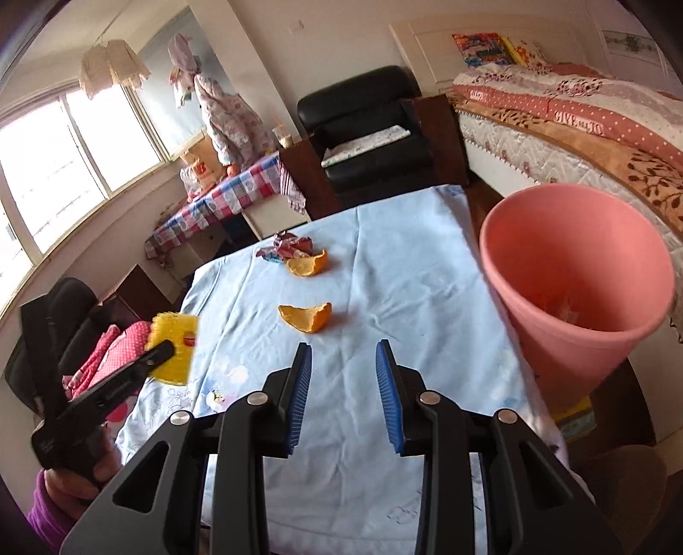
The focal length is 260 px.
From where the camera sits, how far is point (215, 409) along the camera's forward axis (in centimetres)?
24.7

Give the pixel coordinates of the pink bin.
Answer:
(580,273)

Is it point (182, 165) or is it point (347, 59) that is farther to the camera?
point (182, 165)

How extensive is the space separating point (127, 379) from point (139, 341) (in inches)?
36.57

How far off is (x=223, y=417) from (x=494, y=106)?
113.0 centimetres

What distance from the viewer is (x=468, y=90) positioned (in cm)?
88.8

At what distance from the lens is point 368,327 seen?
254 mm

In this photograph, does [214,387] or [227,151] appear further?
[227,151]

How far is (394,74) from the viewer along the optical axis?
1330mm

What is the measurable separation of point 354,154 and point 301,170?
28.9 centimetres

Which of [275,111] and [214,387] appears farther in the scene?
[275,111]

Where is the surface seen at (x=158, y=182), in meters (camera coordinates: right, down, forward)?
(-1.599, -0.854, 1.752)

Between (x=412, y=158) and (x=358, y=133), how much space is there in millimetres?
523

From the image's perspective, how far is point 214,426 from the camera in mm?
68

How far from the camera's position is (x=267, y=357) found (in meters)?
0.280

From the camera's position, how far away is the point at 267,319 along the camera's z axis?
331mm

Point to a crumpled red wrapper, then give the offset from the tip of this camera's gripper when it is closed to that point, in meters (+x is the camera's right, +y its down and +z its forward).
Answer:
[284, 248], offset (-0.085, -0.084, 0.239)

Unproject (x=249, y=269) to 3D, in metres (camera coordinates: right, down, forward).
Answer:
(-0.169, -0.022, 0.455)

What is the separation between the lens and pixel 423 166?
1.216 meters
